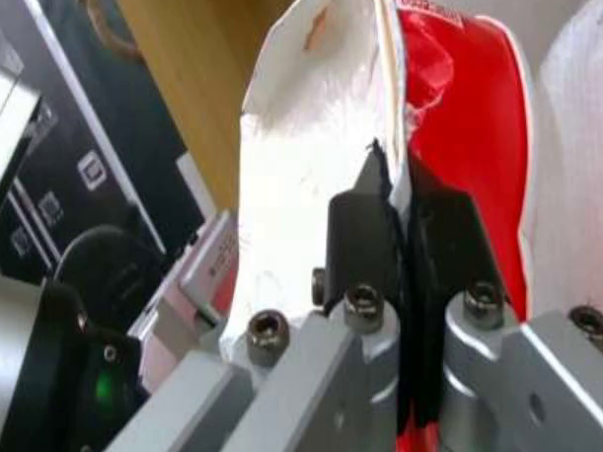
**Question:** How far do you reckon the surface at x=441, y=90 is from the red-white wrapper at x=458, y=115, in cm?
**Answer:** Somewhere around 0.9 cm.

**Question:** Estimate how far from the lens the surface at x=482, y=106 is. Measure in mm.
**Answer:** The camera is 158 mm from the surface at x=482, y=106.

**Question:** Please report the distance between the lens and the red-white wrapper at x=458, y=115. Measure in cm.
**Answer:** Looks like 15.5 cm.

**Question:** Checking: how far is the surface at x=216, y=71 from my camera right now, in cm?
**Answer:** The depth is 44.6 cm.

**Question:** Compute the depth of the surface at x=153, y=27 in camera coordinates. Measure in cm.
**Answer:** Roughly 40.2 cm.

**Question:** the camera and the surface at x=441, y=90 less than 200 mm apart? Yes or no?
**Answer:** Yes.

